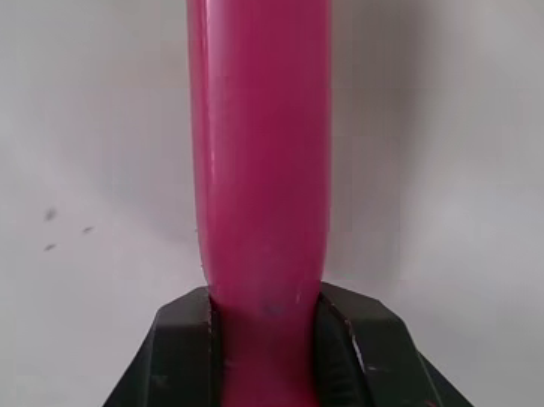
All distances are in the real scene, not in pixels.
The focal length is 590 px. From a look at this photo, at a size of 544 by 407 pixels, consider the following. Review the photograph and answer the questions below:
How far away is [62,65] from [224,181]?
47mm

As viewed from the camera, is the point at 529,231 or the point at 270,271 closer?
the point at 270,271

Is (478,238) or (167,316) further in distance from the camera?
(478,238)

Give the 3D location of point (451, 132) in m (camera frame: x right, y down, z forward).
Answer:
(0.030, -0.012, 0.105)

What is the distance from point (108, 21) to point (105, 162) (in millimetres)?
25

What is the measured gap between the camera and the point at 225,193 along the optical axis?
0.083 meters

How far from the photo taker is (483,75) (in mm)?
104

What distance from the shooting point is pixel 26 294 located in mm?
112

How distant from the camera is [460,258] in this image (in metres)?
0.105

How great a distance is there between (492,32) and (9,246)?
0.317 feet

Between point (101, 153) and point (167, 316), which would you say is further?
point (101, 153)

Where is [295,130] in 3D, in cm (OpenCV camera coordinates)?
(0.3, -1.0, 8.2)

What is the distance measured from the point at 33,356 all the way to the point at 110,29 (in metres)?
0.066

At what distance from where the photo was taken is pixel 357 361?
0.072 meters

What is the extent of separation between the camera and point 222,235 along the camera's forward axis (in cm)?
8.4

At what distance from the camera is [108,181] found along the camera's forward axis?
109 millimetres

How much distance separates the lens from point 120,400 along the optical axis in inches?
2.59

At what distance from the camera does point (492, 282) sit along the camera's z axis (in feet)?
0.346

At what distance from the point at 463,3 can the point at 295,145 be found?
1.72 inches

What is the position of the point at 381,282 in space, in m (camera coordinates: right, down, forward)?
(0.019, 0.014, 0.106)

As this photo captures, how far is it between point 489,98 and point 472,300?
35mm
